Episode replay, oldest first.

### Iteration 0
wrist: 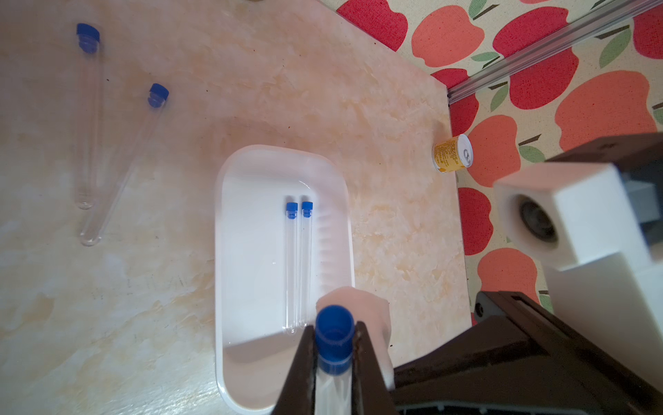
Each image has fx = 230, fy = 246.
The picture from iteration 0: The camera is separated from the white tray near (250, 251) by 28.9 centimeters.

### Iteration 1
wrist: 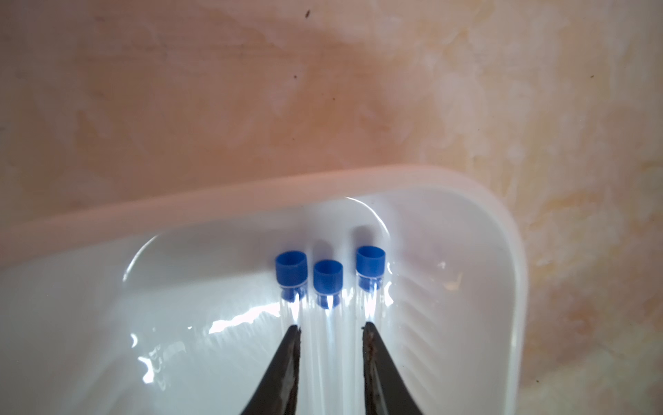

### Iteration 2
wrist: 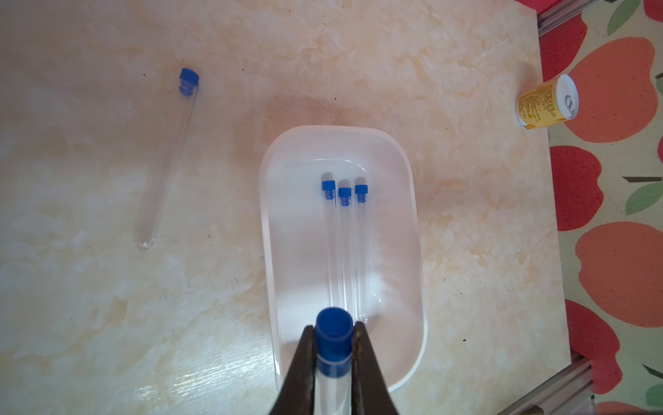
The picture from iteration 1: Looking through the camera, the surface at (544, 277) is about 19.0 centimeters away.

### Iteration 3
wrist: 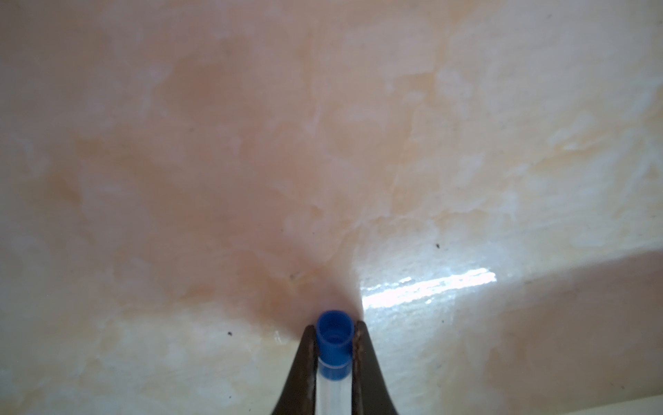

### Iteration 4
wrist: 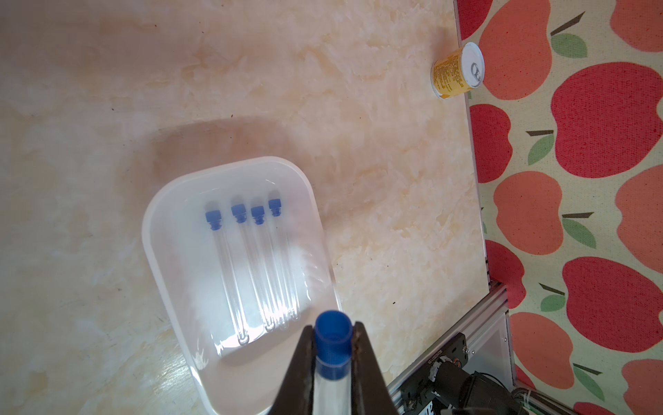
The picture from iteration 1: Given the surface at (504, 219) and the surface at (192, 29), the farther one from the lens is the surface at (192, 29).
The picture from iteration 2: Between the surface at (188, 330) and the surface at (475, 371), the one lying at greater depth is the surface at (475, 371).
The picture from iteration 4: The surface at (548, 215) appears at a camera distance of 51.6 centimeters.
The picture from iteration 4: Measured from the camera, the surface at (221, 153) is 28.1 centimeters away.
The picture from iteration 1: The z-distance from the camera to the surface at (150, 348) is 10.8 centimeters.
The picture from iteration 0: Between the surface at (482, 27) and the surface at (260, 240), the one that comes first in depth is the surface at (260, 240).
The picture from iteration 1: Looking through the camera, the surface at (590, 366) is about 24.4 centimeters away.
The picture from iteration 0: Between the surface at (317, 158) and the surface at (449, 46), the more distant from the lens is the surface at (449, 46).
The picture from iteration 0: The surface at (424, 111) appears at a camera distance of 58.4 centimeters.
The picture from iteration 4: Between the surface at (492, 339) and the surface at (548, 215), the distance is 32.4 centimeters.
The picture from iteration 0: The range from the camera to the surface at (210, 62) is 29.1 centimeters.
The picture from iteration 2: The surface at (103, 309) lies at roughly 19.6 centimeters from the camera.
